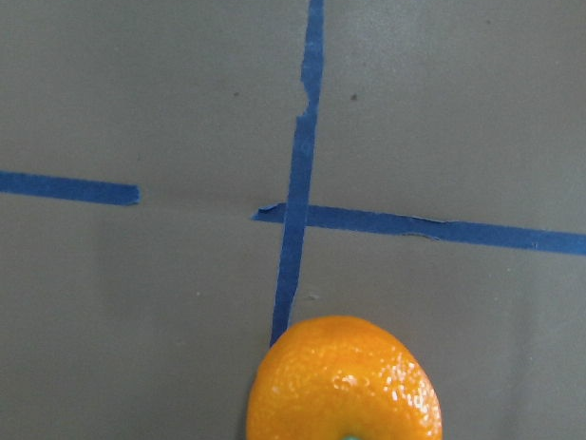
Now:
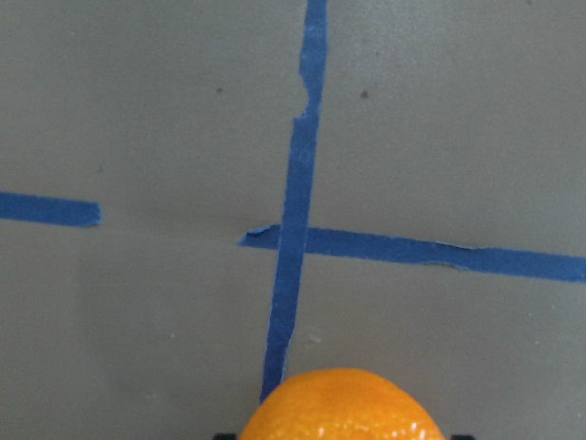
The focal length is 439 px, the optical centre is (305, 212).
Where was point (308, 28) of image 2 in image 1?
[308, 43]
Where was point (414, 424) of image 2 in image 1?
[394, 348]
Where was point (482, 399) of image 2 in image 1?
[451, 345]
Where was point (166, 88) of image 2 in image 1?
[193, 92]
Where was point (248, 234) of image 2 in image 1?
[259, 210]
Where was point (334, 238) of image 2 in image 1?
[330, 213]
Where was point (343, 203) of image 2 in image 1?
[337, 186]
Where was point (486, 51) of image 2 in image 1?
[453, 62]
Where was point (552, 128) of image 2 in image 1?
[506, 124]
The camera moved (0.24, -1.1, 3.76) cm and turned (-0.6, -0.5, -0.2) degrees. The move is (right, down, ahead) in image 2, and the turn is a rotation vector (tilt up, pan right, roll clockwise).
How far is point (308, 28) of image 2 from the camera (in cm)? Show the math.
Match in image 1: (308, 43)
Lens distortion: small
With the camera's turn undone = (308, 43) rotated by (0.6, 0.5, 0.2) degrees = (312, 38)
Shift in y = 38 − 28 = 10 px
Pixels from centre = 38 − 212 = -174 px
Depth = (focal length × move down − pixels from centre × move ahead) ÷ shift = (439 × (-1.1) − (-174) × 3.76) ÷ 10 = (-482.9 − (-654.24)) ÷ 10 = 171.34 ÷ 10 = 17.1 cm
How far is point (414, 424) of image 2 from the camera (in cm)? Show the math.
Match in image 1: (394, 348)
Lens distortion: small
With the camera's turn undone = (394, 348) rotated by (0.6, 0.5, 0.2) degrees = (397, 344)
Shift in y = 344 − 424 = -80 px
Pixels from centre = 344 − 212 = 132 px
Depth = (focal length × move down − pixels from centre × move ahead) ÷ shift = (439 × (-1.1) − 132 × 3.76) ÷ (-80) = (-482.9 − 496.32) ÷ (-80) = -979.22 ÷ (-80) = 12.2 cm
